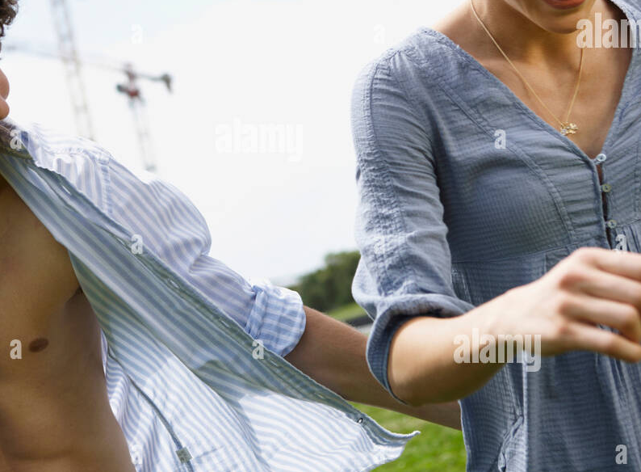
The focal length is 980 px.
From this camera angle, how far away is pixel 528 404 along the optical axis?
2072 mm

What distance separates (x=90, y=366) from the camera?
3.78m

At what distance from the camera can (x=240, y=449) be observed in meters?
3.48

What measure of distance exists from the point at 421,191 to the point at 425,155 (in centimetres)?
11

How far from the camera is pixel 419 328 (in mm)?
1816

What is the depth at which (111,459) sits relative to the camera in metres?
3.75

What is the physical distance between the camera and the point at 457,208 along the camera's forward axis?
2116 mm

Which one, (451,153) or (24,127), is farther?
(24,127)

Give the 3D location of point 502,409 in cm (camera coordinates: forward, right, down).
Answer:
(217, 39, 37)

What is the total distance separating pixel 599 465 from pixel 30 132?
2.24m

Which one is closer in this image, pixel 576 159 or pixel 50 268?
pixel 576 159

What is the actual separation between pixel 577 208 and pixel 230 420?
178 centimetres

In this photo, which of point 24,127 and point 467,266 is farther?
point 24,127

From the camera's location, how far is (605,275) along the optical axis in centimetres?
145

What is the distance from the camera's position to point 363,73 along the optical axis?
2.15 metres

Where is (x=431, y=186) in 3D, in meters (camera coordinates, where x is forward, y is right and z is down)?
(2.05, 0.23, -0.10)

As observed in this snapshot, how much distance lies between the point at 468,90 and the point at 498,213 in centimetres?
28

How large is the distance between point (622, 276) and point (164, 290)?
1.98 m

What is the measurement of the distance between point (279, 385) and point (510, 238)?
4.52ft

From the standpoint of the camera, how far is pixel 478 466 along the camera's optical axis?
7.32ft

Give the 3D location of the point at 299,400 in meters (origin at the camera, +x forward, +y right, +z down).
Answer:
(3.34, -0.07, 0.55)
